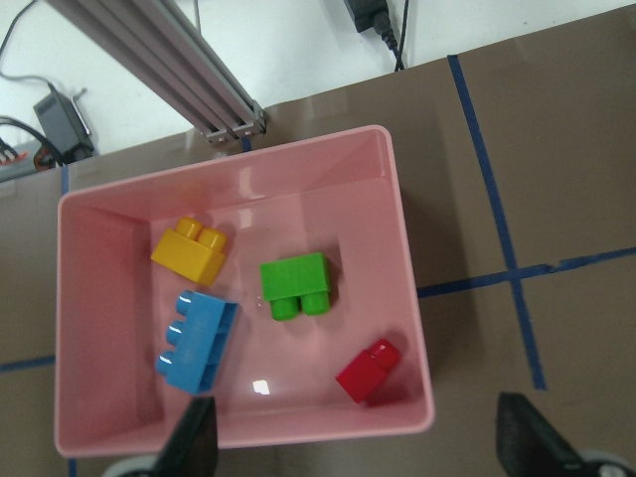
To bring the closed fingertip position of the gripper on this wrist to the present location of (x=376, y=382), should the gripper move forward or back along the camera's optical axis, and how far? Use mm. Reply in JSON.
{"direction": "forward", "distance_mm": 250}

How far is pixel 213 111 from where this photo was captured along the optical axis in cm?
46.1

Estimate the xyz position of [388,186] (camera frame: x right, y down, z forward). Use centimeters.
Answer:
(6.5, -5.0, 46.4)

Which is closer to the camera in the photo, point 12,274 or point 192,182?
point 192,182

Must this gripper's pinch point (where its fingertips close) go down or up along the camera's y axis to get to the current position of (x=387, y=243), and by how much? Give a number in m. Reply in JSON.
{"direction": "up", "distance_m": 0.052}

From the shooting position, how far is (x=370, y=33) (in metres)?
0.593

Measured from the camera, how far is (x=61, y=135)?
64.7 cm

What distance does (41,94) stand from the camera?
2.289ft

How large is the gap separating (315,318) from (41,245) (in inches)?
14.11

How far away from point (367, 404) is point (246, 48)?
0.488m

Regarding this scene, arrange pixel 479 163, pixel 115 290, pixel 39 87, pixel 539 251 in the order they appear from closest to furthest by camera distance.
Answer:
pixel 539 251 → pixel 479 163 → pixel 115 290 → pixel 39 87

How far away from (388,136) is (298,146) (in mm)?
76

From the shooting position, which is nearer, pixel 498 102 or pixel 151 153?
pixel 498 102

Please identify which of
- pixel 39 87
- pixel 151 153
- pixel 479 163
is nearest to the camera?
pixel 479 163

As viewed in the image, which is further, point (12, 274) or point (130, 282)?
point (12, 274)

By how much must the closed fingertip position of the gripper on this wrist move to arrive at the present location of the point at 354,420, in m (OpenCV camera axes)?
(0.014, 0.093, 0.219)

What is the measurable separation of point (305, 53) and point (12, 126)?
1.497 feet

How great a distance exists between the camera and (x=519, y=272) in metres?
0.426

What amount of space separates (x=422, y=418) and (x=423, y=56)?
42.6cm

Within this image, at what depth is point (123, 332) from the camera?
0.486 metres

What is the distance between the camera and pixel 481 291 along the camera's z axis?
431 mm

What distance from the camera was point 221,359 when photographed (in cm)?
47.7

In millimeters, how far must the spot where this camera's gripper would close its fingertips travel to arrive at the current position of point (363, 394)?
264

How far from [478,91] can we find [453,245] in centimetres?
16.1

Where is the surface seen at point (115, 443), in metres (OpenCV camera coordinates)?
(-0.186, 0.186, 0.408)

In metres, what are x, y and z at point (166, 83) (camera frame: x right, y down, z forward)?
(-0.139, -0.134, 0.405)

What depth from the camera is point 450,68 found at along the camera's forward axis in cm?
47.8
